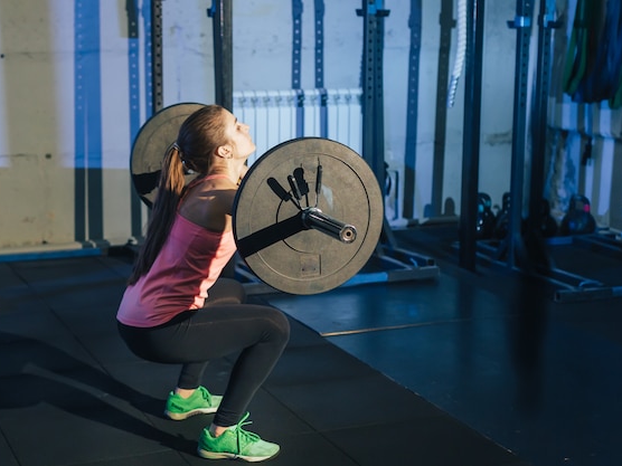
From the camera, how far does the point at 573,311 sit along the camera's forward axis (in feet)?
14.9

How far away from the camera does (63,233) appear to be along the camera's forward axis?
5506 mm

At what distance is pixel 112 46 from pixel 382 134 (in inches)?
57.7

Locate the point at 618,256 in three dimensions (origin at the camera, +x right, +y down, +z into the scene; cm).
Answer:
(165, 13, 559)

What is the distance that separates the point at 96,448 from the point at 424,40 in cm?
377

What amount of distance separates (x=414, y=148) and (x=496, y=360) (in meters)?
2.56

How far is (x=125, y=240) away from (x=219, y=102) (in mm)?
1363

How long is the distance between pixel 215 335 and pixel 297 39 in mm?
3256

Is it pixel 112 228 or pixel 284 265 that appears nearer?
pixel 284 265

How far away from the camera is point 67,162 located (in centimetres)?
542

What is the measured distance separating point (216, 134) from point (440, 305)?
2.17m

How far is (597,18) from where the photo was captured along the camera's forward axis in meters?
5.46

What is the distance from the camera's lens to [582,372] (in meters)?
3.72

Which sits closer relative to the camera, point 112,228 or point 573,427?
point 573,427

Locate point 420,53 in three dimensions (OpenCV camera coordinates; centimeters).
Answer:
(64, -105, 607)

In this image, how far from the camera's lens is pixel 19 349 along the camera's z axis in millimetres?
3886

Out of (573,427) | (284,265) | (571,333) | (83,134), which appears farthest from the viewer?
(83,134)

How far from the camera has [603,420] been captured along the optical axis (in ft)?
10.7

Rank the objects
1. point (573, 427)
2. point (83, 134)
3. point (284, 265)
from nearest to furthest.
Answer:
point (284, 265)
point (573, 427)
point (83, 134)

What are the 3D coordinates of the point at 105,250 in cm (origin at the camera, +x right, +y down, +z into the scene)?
(-108, 9, 547)

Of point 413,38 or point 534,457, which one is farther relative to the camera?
point 413,38

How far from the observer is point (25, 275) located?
5014 millimetres

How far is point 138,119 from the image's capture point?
5.50 m
